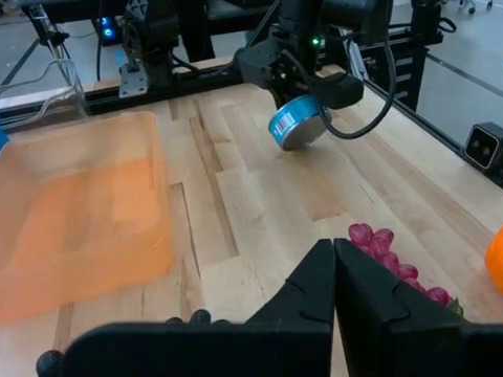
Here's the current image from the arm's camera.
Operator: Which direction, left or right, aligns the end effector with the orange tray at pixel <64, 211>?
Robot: left
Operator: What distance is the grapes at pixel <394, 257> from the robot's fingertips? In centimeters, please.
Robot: 19.2
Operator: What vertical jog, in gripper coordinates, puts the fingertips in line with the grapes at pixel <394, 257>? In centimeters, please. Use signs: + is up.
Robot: -9.4
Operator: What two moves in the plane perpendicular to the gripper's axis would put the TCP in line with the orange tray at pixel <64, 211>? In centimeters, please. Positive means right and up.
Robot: (-31.5, -11.4)
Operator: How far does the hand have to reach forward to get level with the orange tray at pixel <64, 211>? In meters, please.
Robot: 0.297
